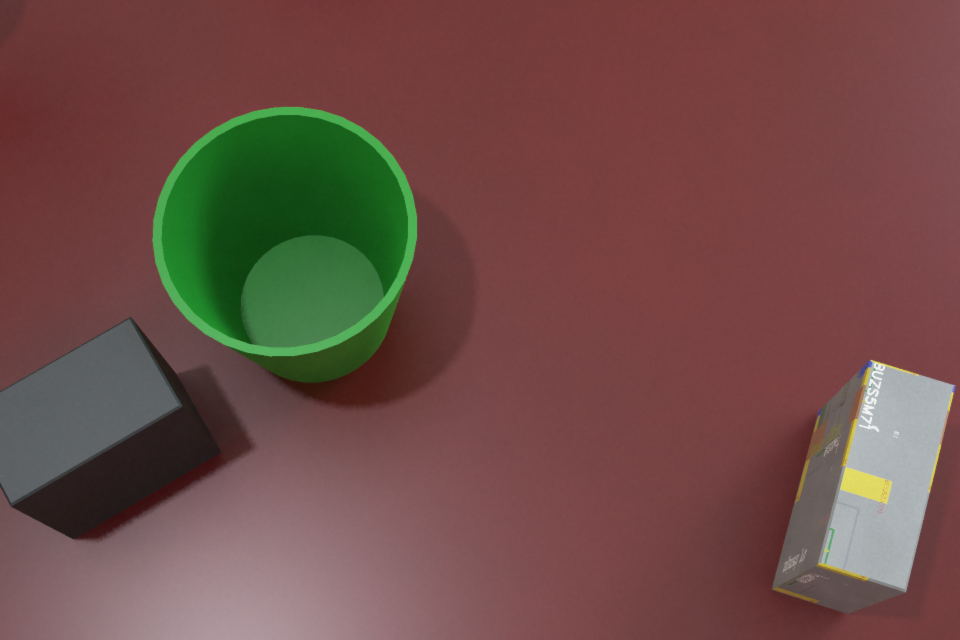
farthest of the box seen at (97, 432) and the cup seen at (288, 240): cup
the spot at (285, 344) depth from viewpoint (millimeters): 586
the spot at (861, 542)/the spot at (39, 256) closer to camera: spot at (861, 542)
the spot at (175, 188) distance to camera (millimeters): 512
depth of the spot at (279, 102) (millimeters): 618
depth of the spot at (210, 199) (millimeters): 539
